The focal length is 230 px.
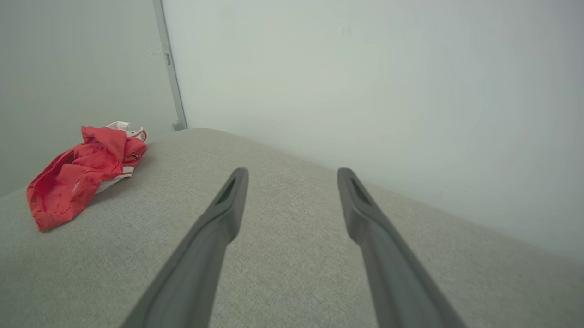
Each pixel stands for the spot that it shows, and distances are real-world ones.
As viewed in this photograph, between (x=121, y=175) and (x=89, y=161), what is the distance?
0.053 meters

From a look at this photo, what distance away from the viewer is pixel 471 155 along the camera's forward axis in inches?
16.93

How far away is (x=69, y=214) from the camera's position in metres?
0.298

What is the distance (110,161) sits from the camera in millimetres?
348

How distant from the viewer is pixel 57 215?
0.956 ft

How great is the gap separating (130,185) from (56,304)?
19.1cm

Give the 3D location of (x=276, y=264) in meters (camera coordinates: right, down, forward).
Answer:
(-0.017, 0.111, 0.250)

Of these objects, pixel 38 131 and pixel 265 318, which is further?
pixel 38 131

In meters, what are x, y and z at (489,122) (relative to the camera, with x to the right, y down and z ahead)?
(0.355, -0.075, 0.395)

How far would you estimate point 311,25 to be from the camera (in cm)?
51.2

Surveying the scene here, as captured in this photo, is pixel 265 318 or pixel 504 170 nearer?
pixel 265 318

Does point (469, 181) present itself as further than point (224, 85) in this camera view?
No

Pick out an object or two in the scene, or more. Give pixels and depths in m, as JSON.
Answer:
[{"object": "garment", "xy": [83, 175], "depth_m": 0.319}]

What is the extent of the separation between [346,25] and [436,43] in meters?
0.181

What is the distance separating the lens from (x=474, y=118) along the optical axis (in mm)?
405

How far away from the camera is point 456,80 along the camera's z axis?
39.9 cm

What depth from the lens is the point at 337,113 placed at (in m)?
0.558

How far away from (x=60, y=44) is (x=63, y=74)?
0.275 ft
